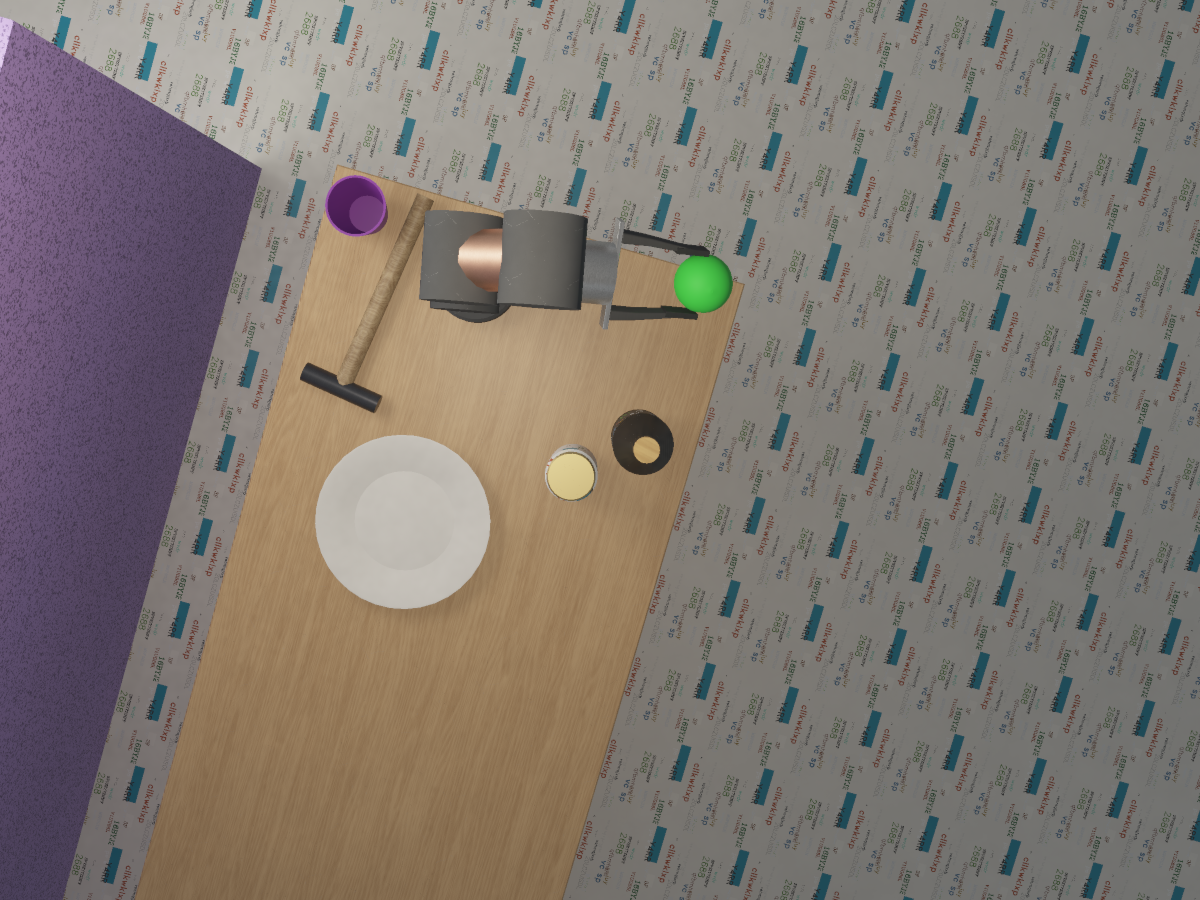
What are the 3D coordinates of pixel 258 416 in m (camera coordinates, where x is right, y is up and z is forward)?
(-0.626, 0.061, 2.445)

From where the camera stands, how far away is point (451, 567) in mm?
1833

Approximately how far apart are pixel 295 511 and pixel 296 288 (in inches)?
28.14

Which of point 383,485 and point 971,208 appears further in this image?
point 971,208

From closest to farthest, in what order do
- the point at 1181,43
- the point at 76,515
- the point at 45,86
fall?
the point at 45,86 → the point at 76,515 → the point at 1181,43

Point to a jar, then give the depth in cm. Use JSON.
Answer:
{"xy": [571, 472], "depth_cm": 169.3}

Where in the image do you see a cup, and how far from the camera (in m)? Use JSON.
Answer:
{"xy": [356, 206], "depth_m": 1.810}

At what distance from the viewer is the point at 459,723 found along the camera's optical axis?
6.098 ft

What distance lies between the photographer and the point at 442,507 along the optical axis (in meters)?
1.836

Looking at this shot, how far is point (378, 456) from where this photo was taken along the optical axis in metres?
1.822

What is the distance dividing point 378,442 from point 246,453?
0.724m

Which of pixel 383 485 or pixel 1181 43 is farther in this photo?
pixel 1181 43

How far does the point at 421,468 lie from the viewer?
183.0cm

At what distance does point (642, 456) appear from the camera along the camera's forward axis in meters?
1.535

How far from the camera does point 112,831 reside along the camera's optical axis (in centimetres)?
249.2

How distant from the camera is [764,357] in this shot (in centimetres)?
244.1

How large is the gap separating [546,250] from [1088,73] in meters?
1.513

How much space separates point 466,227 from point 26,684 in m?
1.093

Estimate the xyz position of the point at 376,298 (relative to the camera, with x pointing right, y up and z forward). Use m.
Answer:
(-0.301, 0.204, 1.797)
